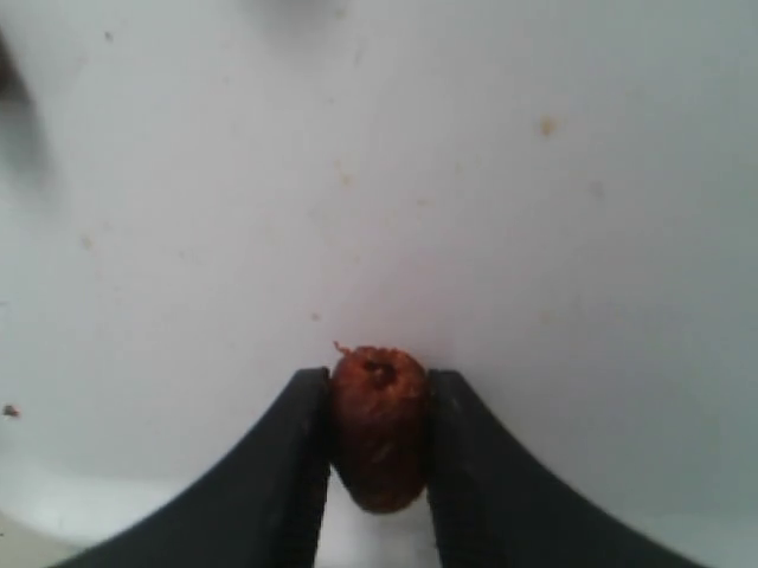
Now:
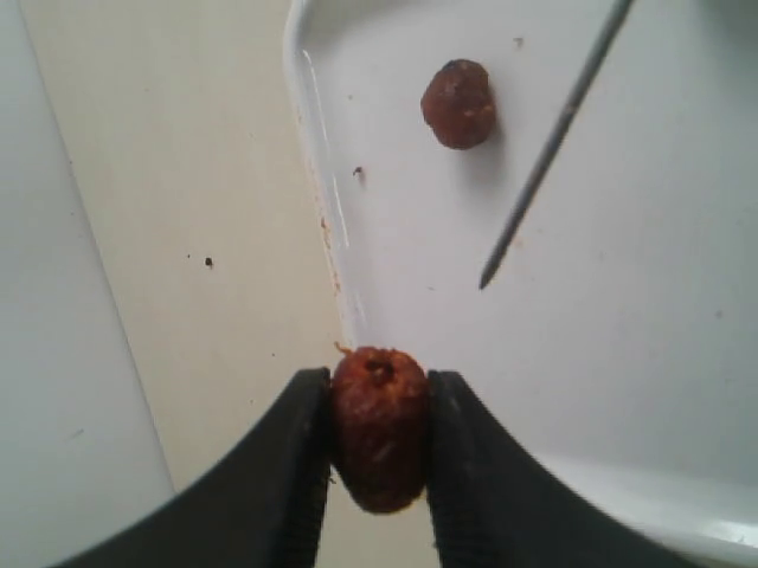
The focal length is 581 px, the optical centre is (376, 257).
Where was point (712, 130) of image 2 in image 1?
[265, 91]
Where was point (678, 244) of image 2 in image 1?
[257, 237]
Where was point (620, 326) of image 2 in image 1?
[218, 337]
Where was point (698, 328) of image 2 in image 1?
[295, 334]
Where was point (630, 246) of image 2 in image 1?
[210, 241]
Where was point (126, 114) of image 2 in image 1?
out of view
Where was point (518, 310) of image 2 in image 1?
[106, 326]
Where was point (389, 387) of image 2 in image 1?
moved
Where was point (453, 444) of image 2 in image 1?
on the gripper
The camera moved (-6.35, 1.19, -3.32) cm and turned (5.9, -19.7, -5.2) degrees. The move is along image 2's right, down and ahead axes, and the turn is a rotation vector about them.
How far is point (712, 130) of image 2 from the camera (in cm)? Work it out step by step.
Same point in image 1: (265, 91)
Lens distortion: small
With the camera's turn undone = (265, 91) rotated by (-5.9, 19.7, 5.2) degrees = (479, 155)
Disparity in x = 479 - 712 = -233 px
Pixels from centre = 479 - 376 = 103 px
Depth = (focal length * move right - pixels from centre * move ahead) / disparity = (581 * (-6.35) - 103 * (-3.32)) / (-233) = (-3689.35 - (-341.96)) / (-233) = -3347.39 / (-233) = 14.4 cm
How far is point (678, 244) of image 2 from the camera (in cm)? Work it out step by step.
Same point in image 1: (257, 237)
Lens distortion: small
With the camera's turn undone = (257, 237) rotated by (-5.9, 19.7, 5.2) degrees = (458, 296)
Disparity in x = 458 - 678 = -220 px
Pixels from centre = 458 - 376 = 82 px
Depth = (focal length * move right - pixels from centre * move ahead) / disparity = (581 * (-6.35) - 82 * (-3.32)) / (-220) = (-3689.35 - (-272.24)) / (-220) = -3417.11 / (-220) = 15.5 cm
